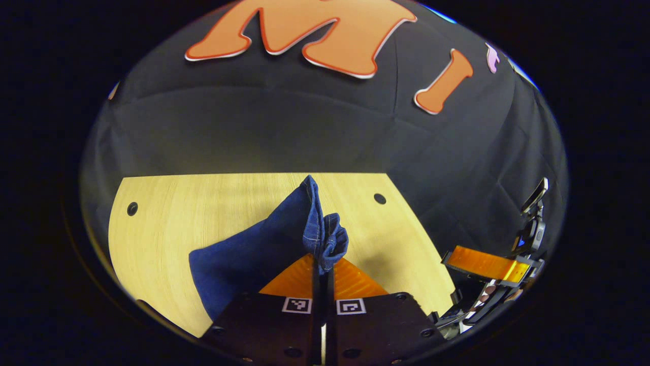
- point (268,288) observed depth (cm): 7.7
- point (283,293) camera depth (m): 0.072
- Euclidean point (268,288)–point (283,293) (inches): 0.4
